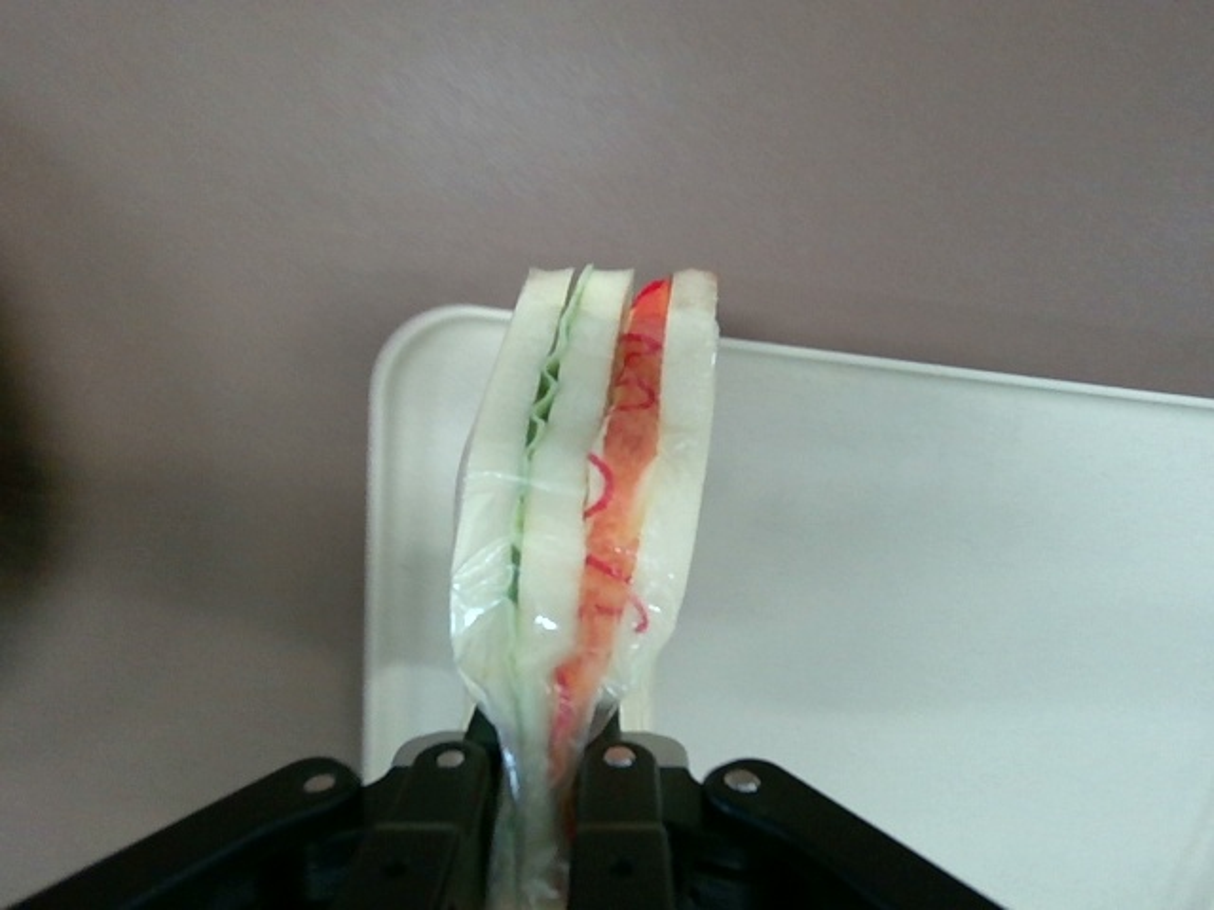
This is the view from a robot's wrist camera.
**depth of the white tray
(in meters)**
The white tray lies at roughly 0.295 m from the camera.

